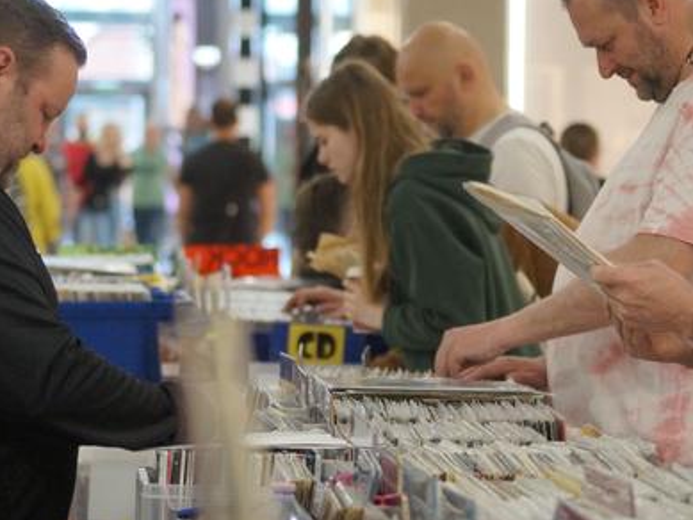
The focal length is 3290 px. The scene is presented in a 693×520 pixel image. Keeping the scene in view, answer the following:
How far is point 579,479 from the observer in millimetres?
4015

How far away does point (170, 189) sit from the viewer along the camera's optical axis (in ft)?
182

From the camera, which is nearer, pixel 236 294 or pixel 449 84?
pixel 449 84

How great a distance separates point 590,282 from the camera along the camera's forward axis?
523 centimetres

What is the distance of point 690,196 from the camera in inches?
238

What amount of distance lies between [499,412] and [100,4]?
61875mm

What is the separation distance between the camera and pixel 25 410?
5102mm

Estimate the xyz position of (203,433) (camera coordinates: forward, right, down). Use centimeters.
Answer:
(350, -15, 18)

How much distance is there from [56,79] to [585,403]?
4.35 ft

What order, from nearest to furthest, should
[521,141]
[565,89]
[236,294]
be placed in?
[521,141] < [236,294] < [565,89]

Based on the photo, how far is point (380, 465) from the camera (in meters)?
4.19

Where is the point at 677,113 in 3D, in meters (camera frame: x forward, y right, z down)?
(6.12, 0.62, -0.27)

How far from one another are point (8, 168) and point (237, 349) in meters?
2.64

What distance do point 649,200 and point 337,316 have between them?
13.0 feet

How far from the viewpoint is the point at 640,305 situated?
4.88 metres

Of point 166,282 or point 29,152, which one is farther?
point 166,282

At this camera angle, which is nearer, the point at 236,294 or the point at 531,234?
the point at 531,234

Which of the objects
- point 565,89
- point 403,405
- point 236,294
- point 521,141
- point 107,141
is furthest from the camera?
point 107,141

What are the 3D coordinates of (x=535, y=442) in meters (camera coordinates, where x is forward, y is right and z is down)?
(4.74, 0.27, 0.26)

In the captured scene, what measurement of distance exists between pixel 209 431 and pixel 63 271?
7.78 metres

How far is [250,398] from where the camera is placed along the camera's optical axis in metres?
5.68

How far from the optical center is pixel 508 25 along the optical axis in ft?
57.0

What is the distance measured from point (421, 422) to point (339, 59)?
6567 millimetres
